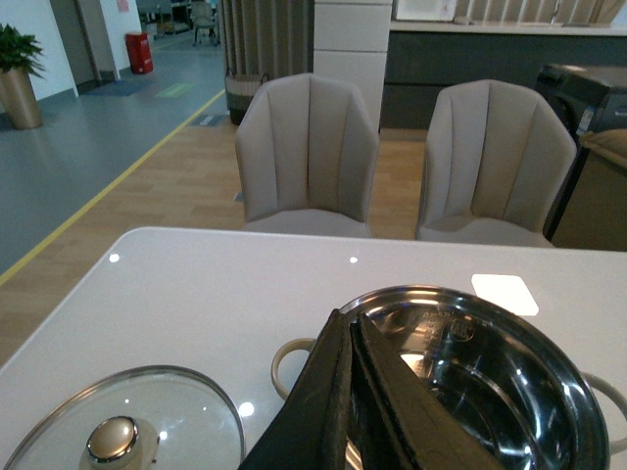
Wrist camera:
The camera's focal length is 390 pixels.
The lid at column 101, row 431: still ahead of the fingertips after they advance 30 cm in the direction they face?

no

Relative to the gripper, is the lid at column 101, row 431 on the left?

yes

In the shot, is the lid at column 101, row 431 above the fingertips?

no

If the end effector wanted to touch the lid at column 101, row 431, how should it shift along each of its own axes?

left 20.5 cm; down 26.6 cm; forward 14.7 cm

